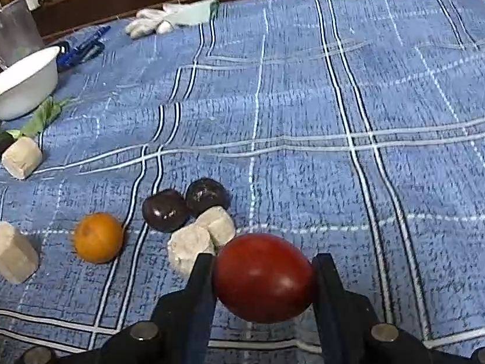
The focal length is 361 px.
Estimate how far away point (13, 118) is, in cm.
40.6
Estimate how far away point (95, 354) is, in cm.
7.3
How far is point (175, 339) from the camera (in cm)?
7.7
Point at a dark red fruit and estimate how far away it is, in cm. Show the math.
Pixel: (264, 277)
Opposite edges: (212, 278), (314, 278)
Size in pixels = 314 - 212 = 102 px
True size ≈ 3.1 cm
Depth = focal length · true size / size in pixels = 361 · 3.1 / 102 = 11.0 cm
